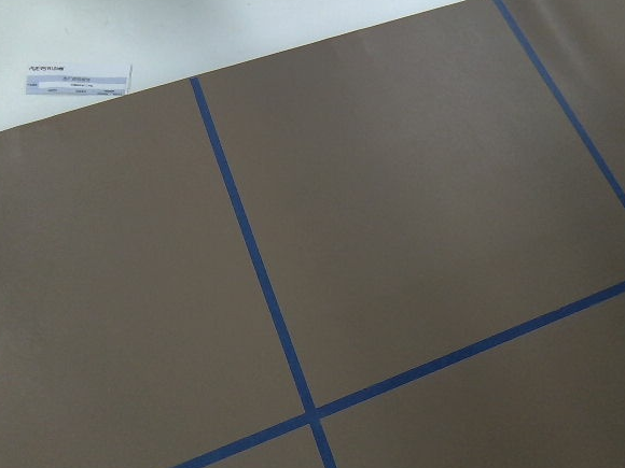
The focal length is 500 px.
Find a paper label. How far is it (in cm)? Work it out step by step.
Pixel: (46, 78)
Edge pixels: (27, 79), (129, 79)
Size in the image = 129 - 27 = 102 px
Real size ~ 14.0 cm
Depth = focal length * real size / size in the image = 500 * 14.0 / 102 = 68.6 cm
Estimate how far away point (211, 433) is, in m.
0.458
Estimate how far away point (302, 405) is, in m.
0.470
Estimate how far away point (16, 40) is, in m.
0.711
